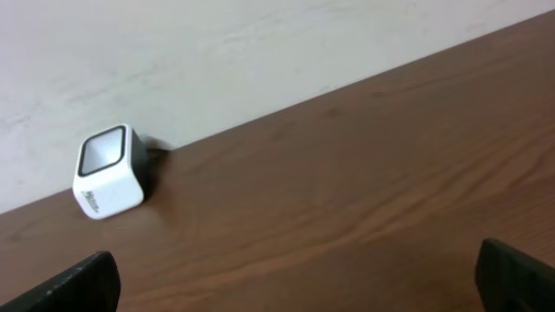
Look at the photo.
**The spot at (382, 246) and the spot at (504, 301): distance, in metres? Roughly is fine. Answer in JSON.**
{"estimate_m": 0.22}

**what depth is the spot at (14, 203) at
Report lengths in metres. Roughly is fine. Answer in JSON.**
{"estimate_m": 0.67}

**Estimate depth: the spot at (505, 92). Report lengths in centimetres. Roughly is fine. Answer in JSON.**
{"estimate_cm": 42}

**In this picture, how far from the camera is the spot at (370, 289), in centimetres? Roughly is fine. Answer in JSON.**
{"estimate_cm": 27}

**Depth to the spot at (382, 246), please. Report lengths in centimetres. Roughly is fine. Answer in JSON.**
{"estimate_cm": 30}

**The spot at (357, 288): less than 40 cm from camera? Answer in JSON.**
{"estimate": true}

